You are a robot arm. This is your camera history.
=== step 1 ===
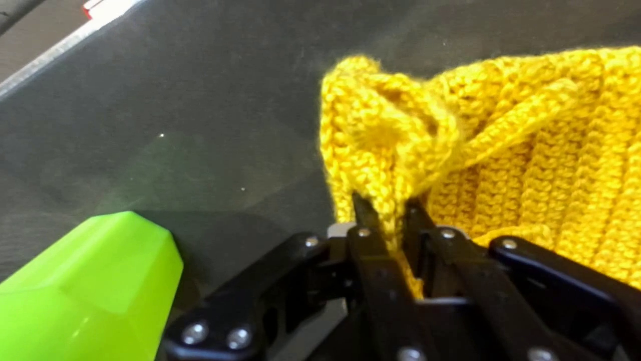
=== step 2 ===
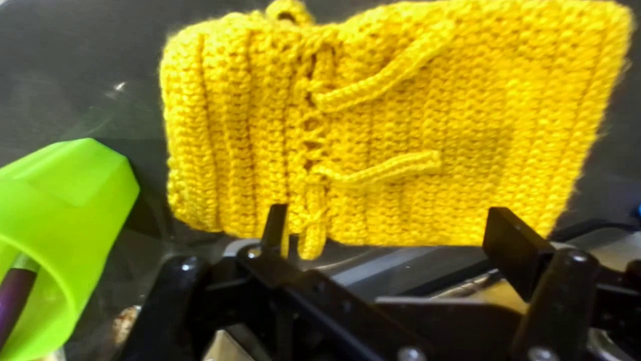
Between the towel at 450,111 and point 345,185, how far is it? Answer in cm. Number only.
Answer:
7.1
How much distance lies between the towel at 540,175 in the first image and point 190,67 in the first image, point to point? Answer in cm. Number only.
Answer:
18.2
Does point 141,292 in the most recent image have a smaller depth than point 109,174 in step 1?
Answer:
Nope.
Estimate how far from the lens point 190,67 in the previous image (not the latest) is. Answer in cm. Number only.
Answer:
18.2
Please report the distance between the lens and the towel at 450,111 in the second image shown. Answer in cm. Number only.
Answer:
20.0
